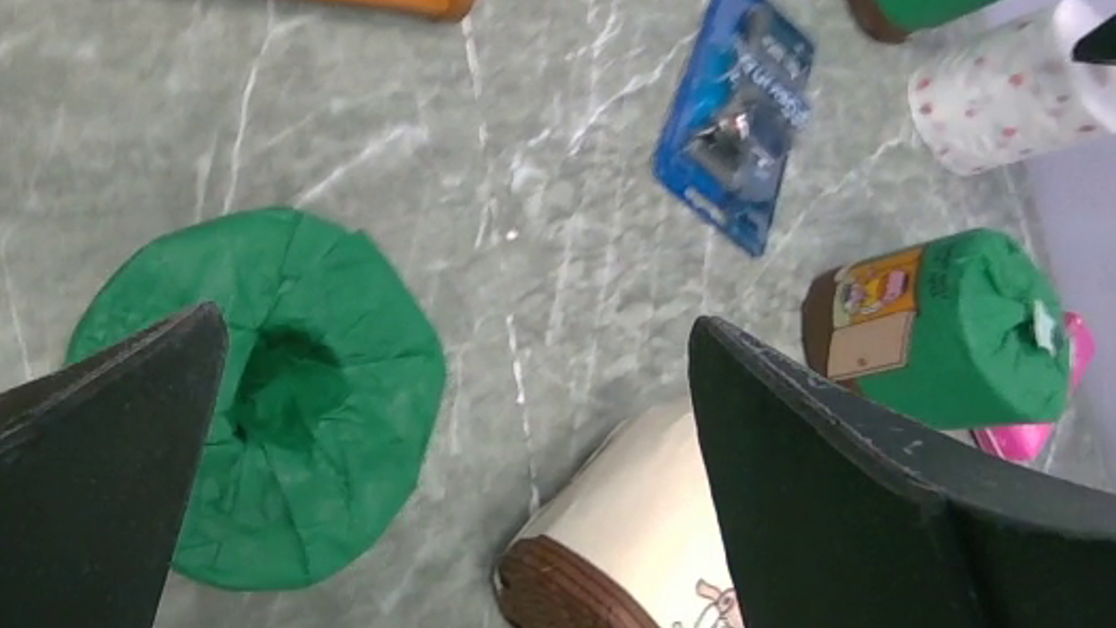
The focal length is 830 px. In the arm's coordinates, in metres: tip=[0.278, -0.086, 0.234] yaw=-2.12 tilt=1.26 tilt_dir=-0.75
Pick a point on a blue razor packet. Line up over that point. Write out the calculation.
Blue razor packet: pixel (739, 109)
Spot straight below the gripper: (254, 398)
Gap right in the picture: about 0.316 m
Gap up in the picture: about 0.214 m
Picture right, in the arm's axes = (cos(yaw), sin(yaw)) = (cos(-2.12), sin(-2.12)) = (-0.522, -0.853)
Picture up, in the arm's axes = (-sin(yaw), cos(yaw)) = (0.853, -0.522)
Move = gap right * picture right + gap up * picture up = 0.316 * (-0.522, -0.853) + 0.214 * (0.853, -0.522) = (0.018, -0.381) m
New position = tip + move = (0.278, -0.086) + (0.018, -0.381) = (0.296, -0.467) m
Length of the move = sqrt(0.018^2 + (-0.381)^2) = 0.381 m
Lined up before moving (within 0.02 m)? 0.381 >= 0.02, so no
